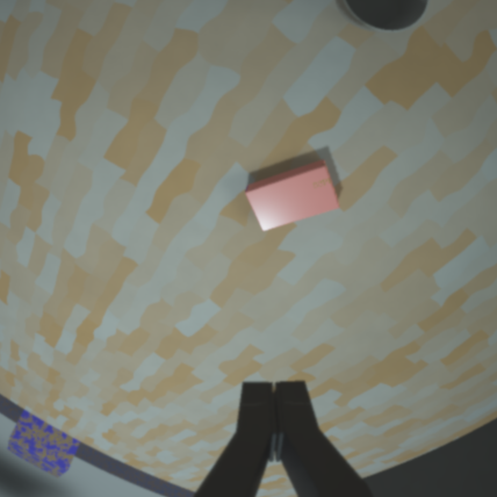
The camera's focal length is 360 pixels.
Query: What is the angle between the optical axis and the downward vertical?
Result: 34 degrees
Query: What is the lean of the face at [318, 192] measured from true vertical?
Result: 90 degrees
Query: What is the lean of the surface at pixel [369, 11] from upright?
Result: 90 degrees
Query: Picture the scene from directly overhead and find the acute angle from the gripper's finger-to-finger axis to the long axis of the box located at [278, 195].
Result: 24 degrees
